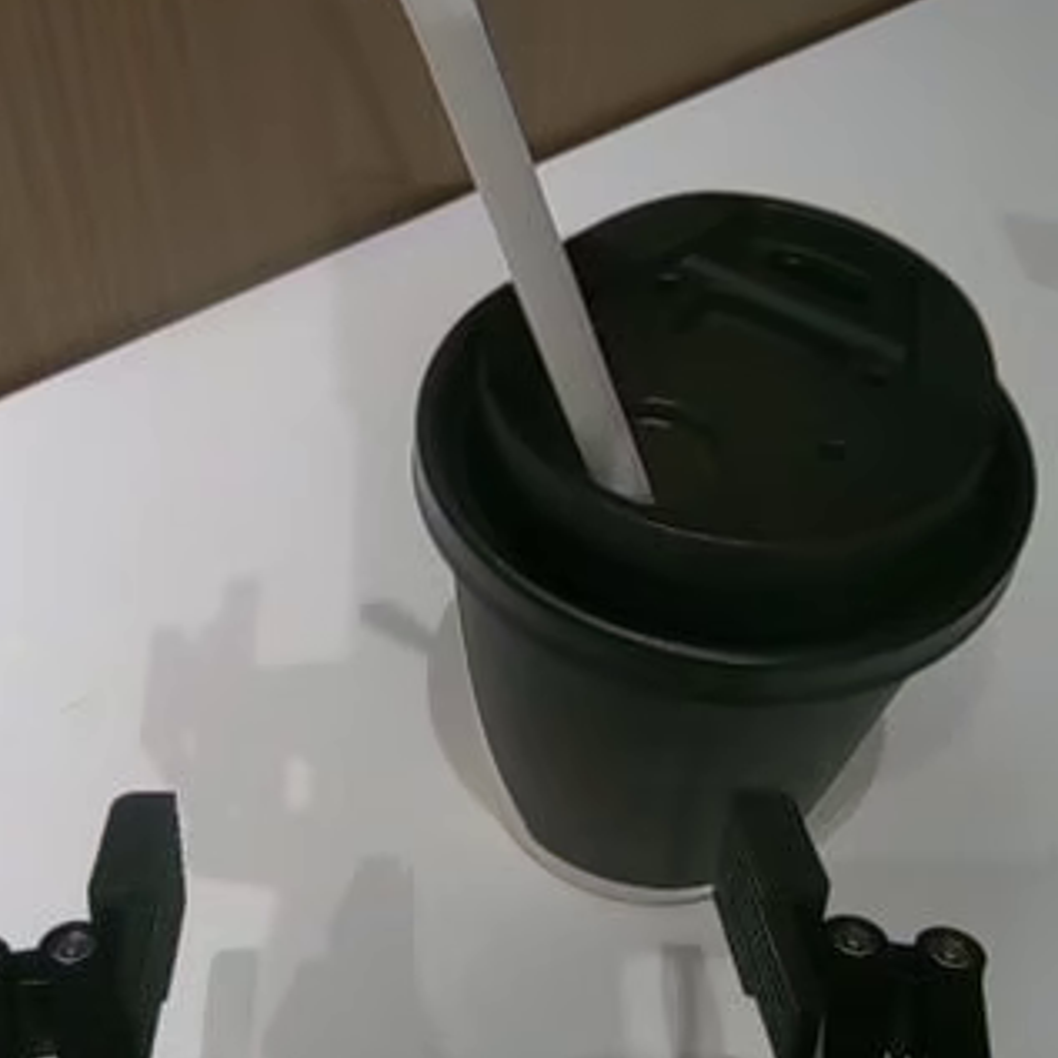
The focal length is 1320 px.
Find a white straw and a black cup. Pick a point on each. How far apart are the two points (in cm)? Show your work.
White straw: pixel (515, 198), depth ~ 15.8 cm
Black cup: pixel (692, 649), depth ~ 16.8 cm
Difference across the image ~ 6.0 cm
Depth difference = 16.8 - 15.8 = 1.0 cm
Straight-line distance = sqrt(difference across the image**2 + depth difference**2) = sqrt(6.0**2 + 1.0**2) = 6.1 cm
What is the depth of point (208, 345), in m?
0.356
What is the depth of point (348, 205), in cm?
37.8
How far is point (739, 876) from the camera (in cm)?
17.2
